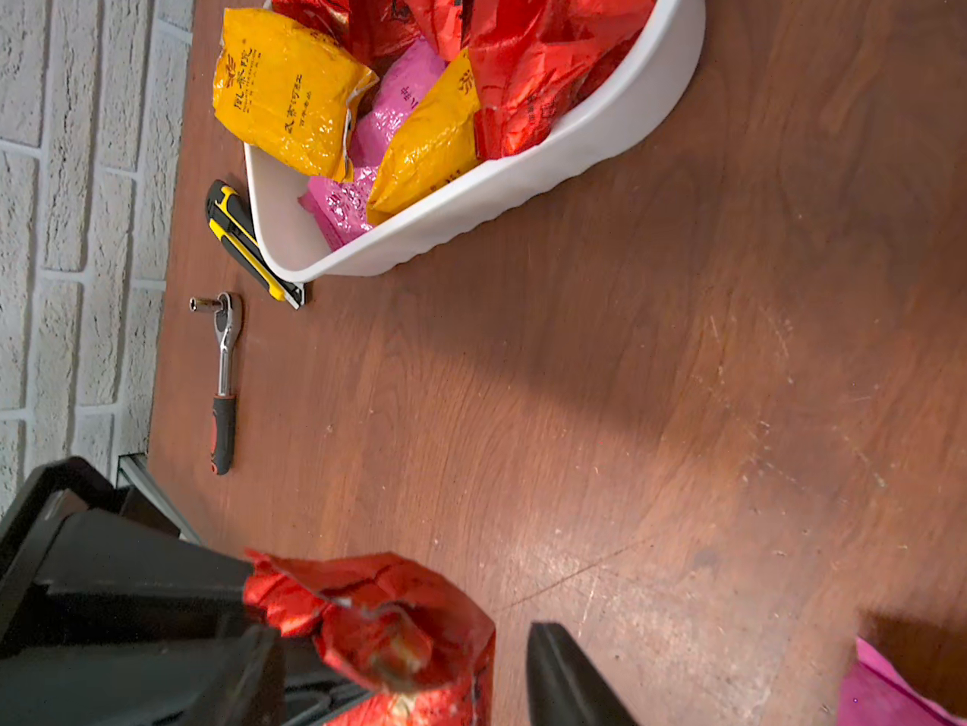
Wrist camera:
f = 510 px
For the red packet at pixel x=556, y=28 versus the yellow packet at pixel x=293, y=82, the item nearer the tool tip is the red packet.
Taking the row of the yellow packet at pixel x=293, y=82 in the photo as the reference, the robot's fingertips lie below it.
